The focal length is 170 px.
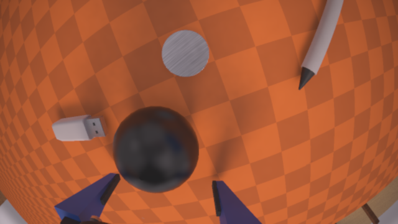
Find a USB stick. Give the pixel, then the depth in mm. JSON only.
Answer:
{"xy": [80, 128], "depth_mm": 84}

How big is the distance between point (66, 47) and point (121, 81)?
48mm

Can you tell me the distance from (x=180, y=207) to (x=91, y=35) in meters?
0.133

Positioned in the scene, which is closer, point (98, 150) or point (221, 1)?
point (221, 1)

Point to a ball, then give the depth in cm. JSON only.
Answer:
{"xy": [156, 149], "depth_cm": 5.5}

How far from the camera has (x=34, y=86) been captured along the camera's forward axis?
0.087 meters

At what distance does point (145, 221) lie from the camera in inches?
4.99

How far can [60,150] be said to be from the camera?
10.5cm

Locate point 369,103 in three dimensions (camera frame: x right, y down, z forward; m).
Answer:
(0.129, -0.006, 0.079)

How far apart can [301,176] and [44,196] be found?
30.6 centimetres

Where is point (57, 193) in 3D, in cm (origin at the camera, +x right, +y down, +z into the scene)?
(-16.9, 9.8, 13.1)

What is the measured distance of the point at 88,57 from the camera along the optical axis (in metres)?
0.079

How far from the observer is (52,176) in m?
0.120

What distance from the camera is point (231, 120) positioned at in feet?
0.290

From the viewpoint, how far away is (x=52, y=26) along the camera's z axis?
71 mm

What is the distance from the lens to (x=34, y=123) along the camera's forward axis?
0.099 m

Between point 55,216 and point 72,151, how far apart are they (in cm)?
20.1

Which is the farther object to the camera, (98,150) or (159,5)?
(98,150)

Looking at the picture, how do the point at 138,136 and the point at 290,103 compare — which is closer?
the point at 138,136

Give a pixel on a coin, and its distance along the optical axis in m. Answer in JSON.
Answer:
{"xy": [185, 52], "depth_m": 0.076}
